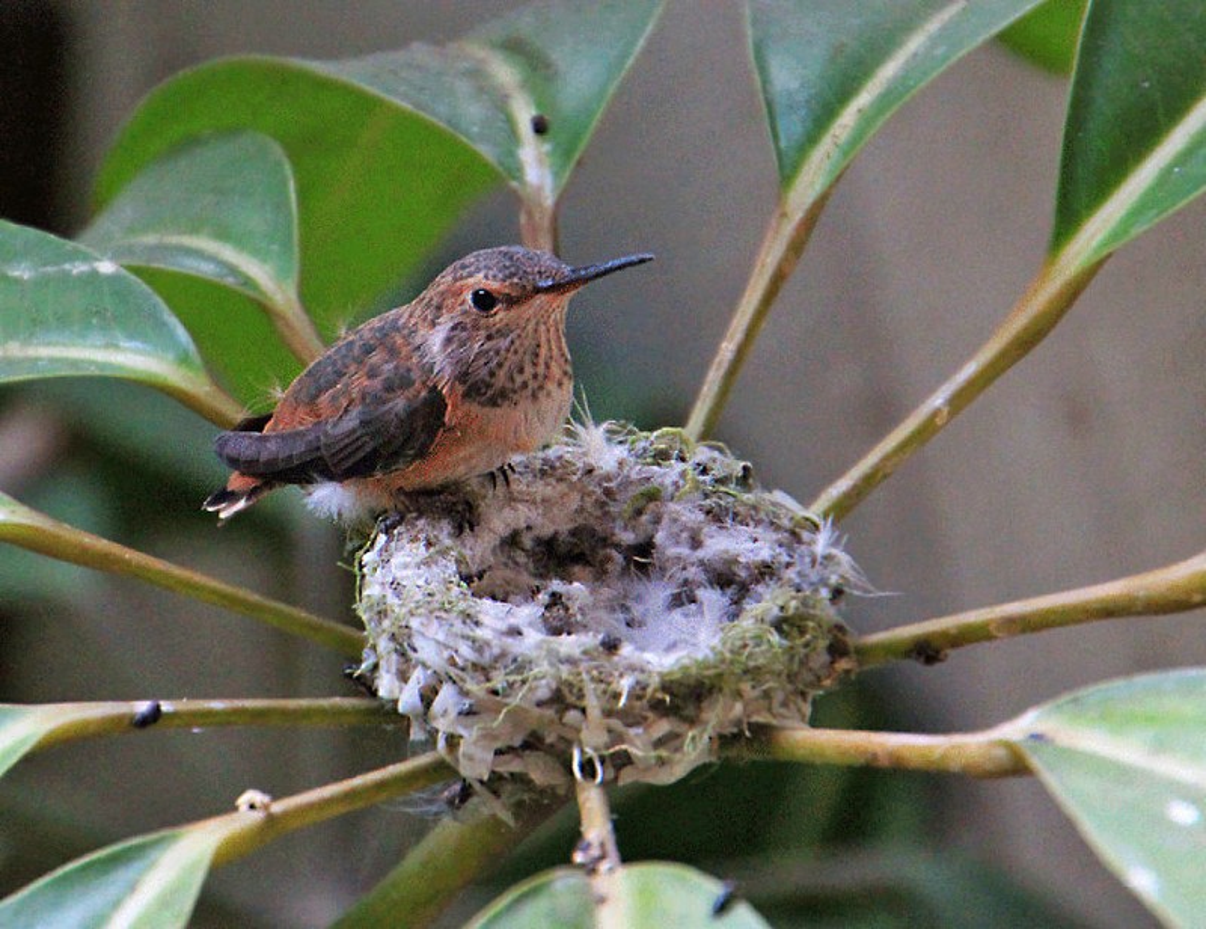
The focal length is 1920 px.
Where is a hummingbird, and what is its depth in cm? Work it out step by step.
Location: (421, 391)
Edges: (213, 512), (650, 258)
Size in the image = √((650 - 213)² + (512 - 258)²) = 505 px
True size ≈ 7.0 cm
Depth = focal length × true size / size in the image = 1920 × 7.0 / 505 = 26.6 cm
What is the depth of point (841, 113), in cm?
25.9
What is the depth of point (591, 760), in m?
0.228
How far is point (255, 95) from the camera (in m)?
0.314
